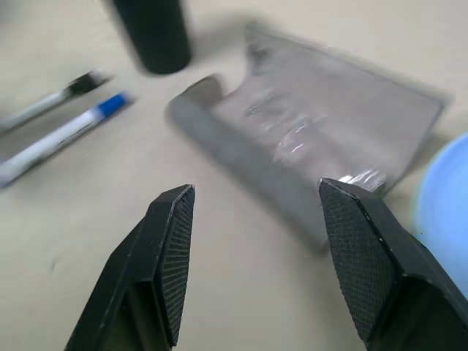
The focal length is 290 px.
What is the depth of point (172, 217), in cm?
7.4
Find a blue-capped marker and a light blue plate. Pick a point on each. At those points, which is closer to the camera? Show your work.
Blue-capped marker: at (54, 142), depth ≈ 23.9 cm
Light blue plate: at (441, 213), depth ≈ 14.5 cm
Comparison: 14.5 < 23.9
Answer: light blue plate
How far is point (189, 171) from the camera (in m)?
0.20
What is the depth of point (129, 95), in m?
0.28
